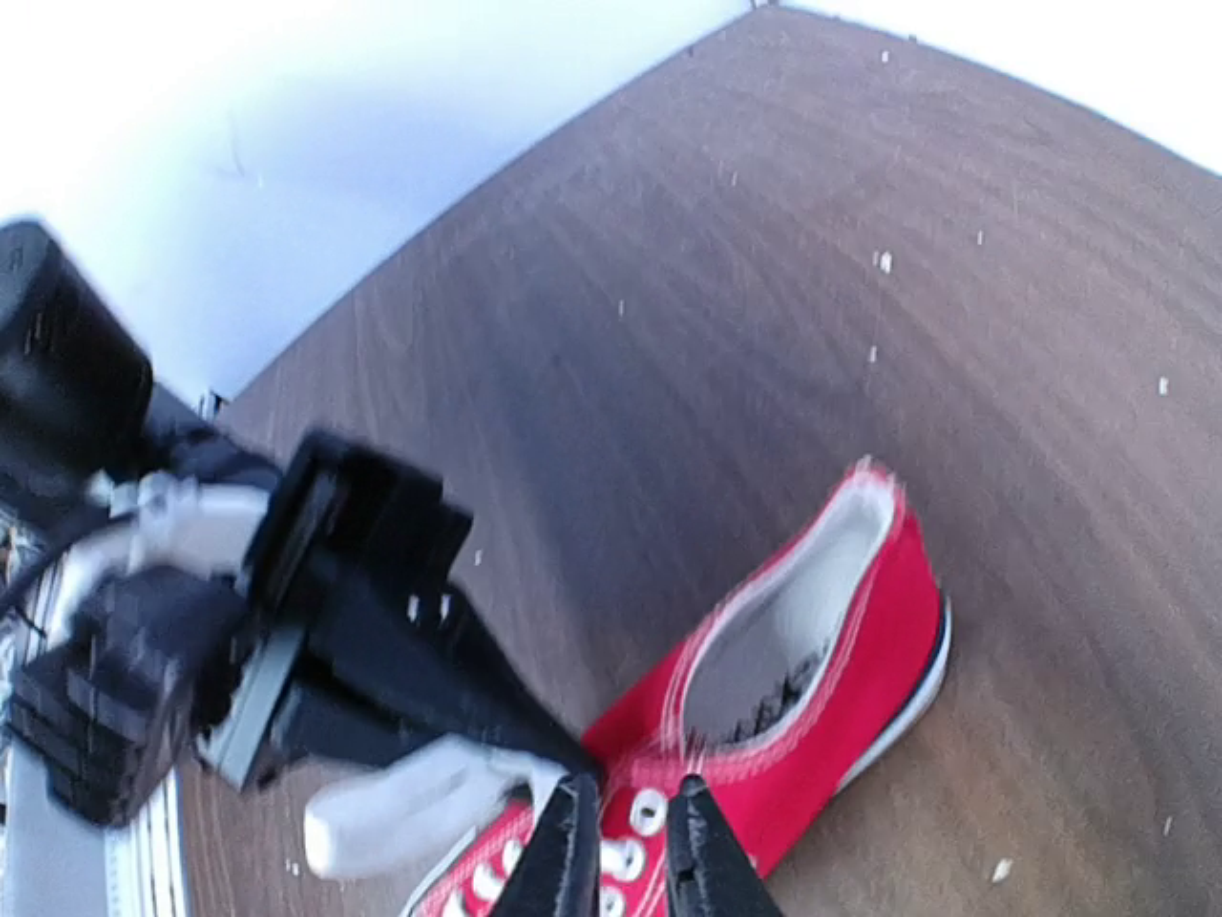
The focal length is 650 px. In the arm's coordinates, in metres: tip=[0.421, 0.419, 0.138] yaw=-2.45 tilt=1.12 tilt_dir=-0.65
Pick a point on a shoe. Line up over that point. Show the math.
Shoe: pixel (867, 629)
Going straight down, the gripper lands at: (762, 828)
Offset right in the picture ≈ 0.037 m
Offset up in the picture ≈ 0.040 m
Picture right, in the arm's axes = (cos(yaw), sin(yaw)) = (cos(-2.45), sin(-2.45)) = (-0.770, -0.638)
Picture up, in the arm's axes = (-sin(yaw), cos(yaw)) = (0.638, -0.770)
Move = offset right × picture right + offset up × picture up = 0.037 × (-0.770, -0.638) + 0.040 × (0.638, -0.770) = (-0.003, -0.054) m
Target = tip + move = (0.421, 0.419) + (-0.003, -0.054) = (0.418, 0.365) m
Length of the move = √((-0.003)² + (-0.054)²) = 0.054 m
Lined up already (within 0.02 m)? 0.054 ≥ 0.02, so no
